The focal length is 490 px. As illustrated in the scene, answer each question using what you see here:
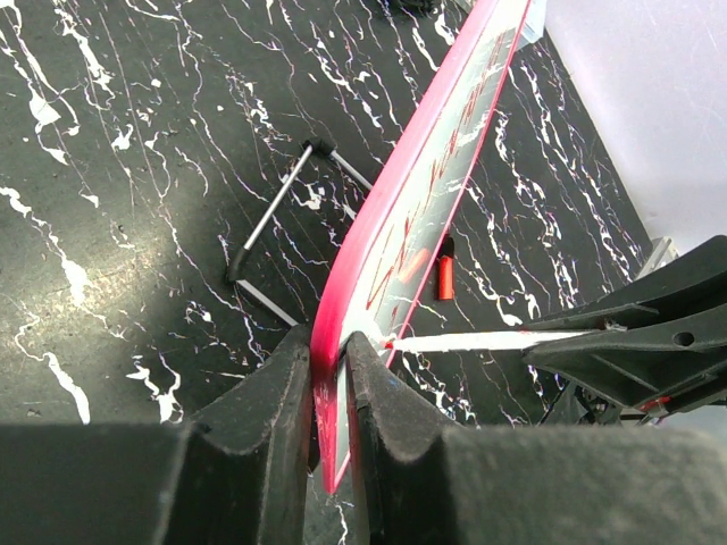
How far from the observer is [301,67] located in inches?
16.90

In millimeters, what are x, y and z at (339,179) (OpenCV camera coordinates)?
(-22, -81, 429)

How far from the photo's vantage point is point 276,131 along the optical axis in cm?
39.8

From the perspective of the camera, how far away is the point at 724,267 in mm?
268

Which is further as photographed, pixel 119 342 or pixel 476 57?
pixel 119 342

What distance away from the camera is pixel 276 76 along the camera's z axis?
411 mm

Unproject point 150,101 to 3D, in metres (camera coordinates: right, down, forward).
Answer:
(-0.151, -0.121, 0.338)

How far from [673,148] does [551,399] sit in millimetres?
442

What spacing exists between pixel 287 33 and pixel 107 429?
0.46 m

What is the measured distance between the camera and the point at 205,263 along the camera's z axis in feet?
1.11

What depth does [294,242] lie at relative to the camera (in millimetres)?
387

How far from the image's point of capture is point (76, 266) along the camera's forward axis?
287mm

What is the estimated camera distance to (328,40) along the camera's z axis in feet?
1.50

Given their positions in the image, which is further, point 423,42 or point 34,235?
point 423,42

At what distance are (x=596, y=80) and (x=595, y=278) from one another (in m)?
0.31

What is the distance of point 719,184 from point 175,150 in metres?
0.74

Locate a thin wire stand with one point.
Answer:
(272, 210)

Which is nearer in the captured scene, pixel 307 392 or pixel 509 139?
pixel 307 392
